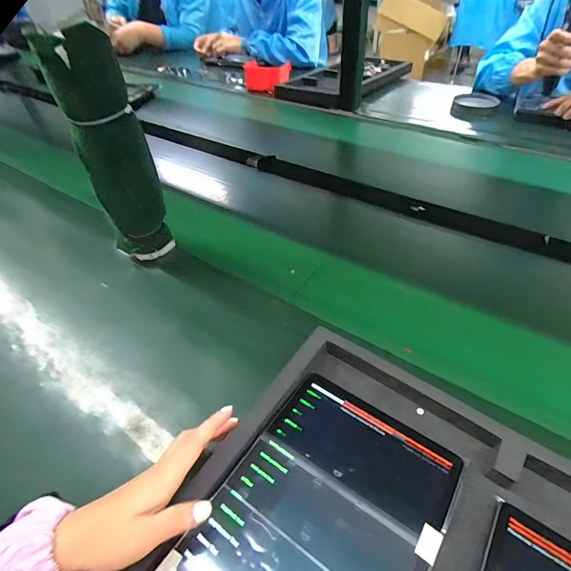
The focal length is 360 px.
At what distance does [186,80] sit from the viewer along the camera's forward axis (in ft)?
3.692

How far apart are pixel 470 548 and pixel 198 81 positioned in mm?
1267

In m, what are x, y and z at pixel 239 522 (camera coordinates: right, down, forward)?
(-0.037, 0.193, 0.294)

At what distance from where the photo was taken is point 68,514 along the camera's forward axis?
0.285 meters

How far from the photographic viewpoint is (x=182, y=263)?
579mm

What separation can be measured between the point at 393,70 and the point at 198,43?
67.1 cm

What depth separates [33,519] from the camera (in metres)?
0.268

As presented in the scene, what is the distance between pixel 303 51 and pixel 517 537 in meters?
1.310

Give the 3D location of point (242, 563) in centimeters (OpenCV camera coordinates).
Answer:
(-3.3, 21.1, 27.4)

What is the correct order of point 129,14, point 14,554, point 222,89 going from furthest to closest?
point 129,14
point 222,89
point 14,554

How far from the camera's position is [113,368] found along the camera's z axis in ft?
1.468

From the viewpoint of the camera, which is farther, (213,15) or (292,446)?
(213,15)

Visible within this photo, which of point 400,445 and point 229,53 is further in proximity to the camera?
point 229,53

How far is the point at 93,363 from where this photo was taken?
1.485ft

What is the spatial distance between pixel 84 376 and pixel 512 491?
469mm

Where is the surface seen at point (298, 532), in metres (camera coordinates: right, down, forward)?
(0.010, 0.197, 0.287)

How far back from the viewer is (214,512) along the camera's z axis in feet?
0.971

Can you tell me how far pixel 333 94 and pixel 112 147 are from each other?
659 millimetres

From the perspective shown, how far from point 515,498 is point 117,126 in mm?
553

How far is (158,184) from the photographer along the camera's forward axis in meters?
0.502

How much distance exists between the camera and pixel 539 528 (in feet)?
0.960

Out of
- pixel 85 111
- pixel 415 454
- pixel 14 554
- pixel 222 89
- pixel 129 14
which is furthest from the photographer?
pixel 129 14
